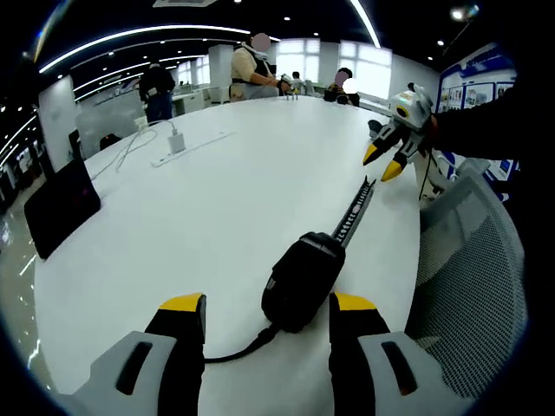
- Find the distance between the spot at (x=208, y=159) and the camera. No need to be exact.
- Approximately 43 cm
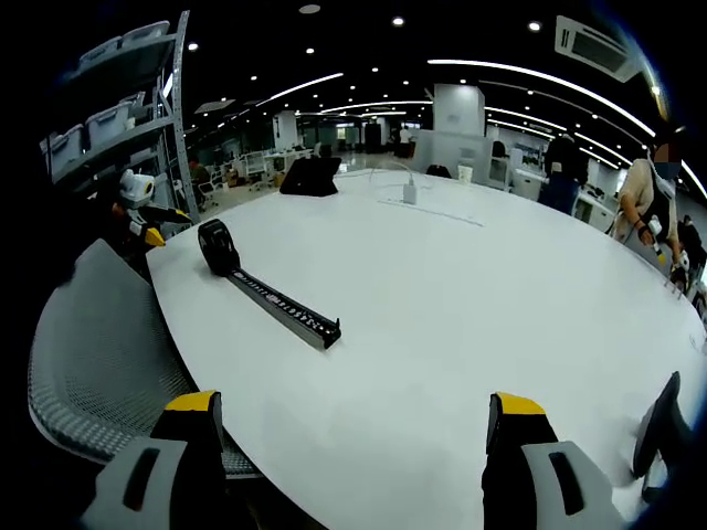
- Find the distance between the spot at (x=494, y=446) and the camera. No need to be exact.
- Approximately 6 cm
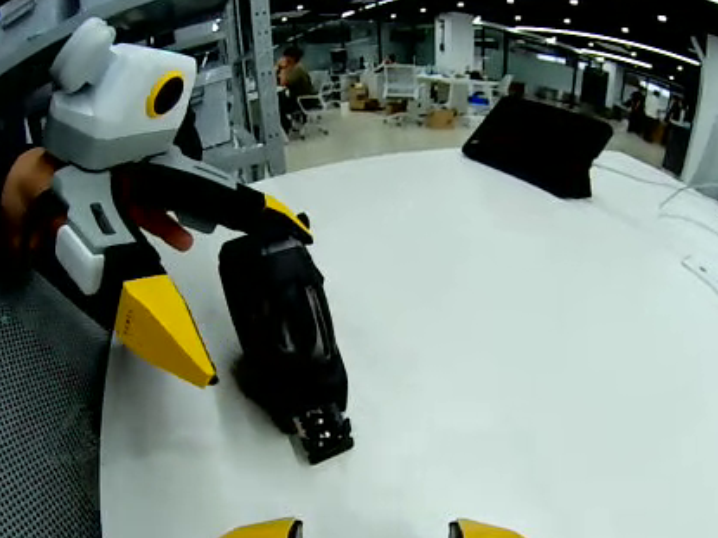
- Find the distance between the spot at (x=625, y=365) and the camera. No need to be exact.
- Approximately 19 cm
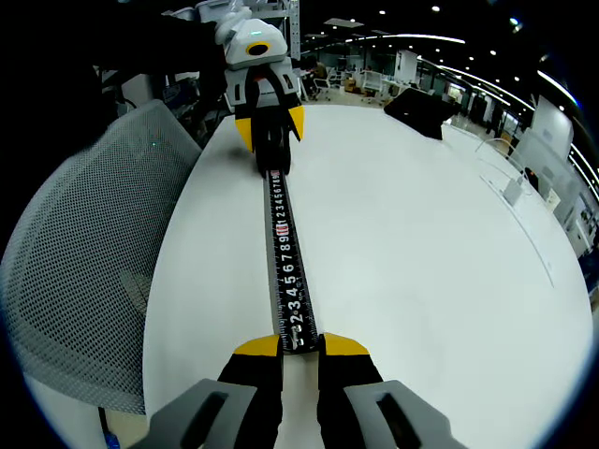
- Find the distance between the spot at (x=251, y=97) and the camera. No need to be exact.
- Approximately 21 cm
